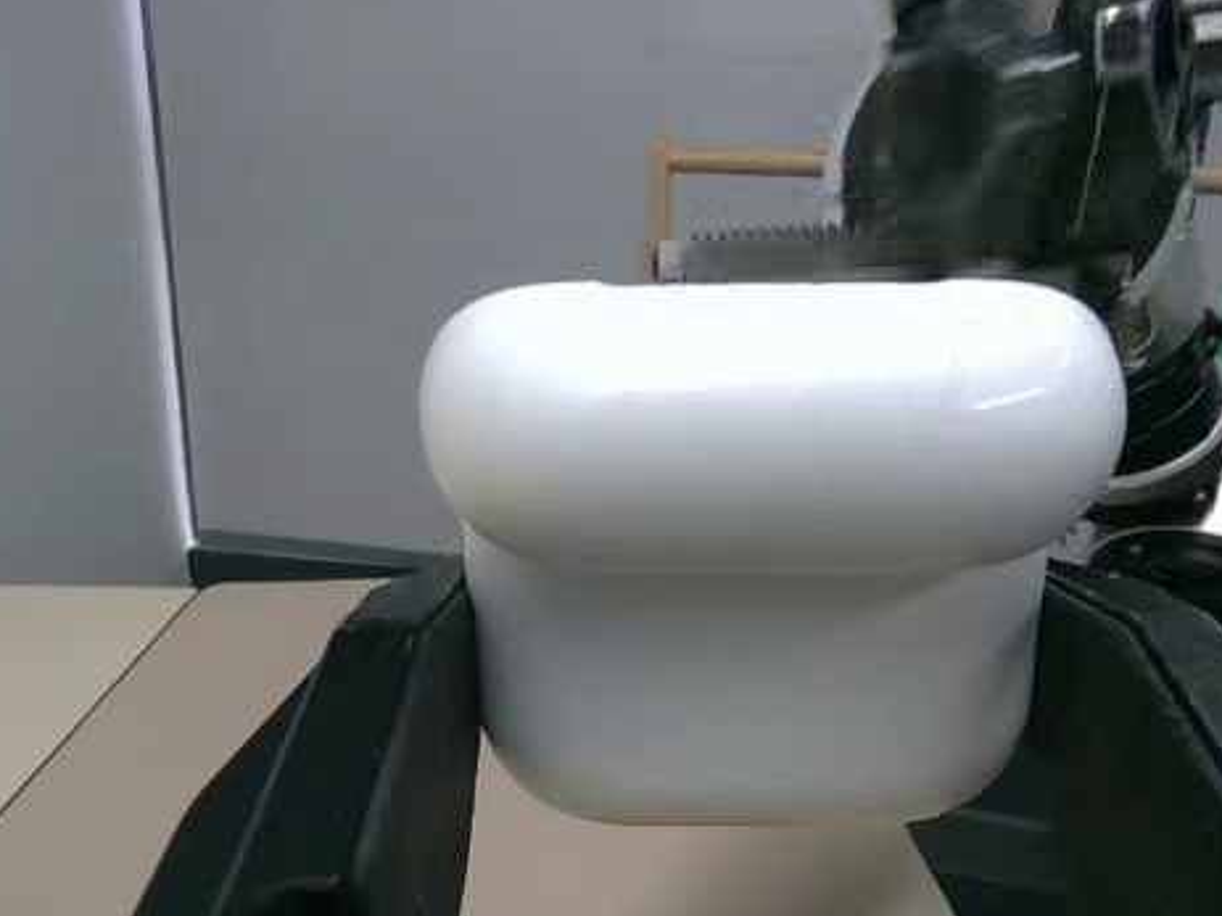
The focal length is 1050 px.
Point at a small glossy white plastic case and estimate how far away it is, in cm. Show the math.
Pixel: (771, 574)
Edges: (466, 555), (1047, 551)
Span in the image = √((1047 − 466)² + (555 − 551)²) = 581 px
Actual span ≈ 4.6 cm
Distance from the camera = focal length × actual span / span in the image = 1050 × 4.6 / 581 = 8.3 cm
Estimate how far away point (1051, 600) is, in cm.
8.9
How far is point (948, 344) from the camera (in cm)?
7.5
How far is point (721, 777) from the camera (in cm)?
9.2
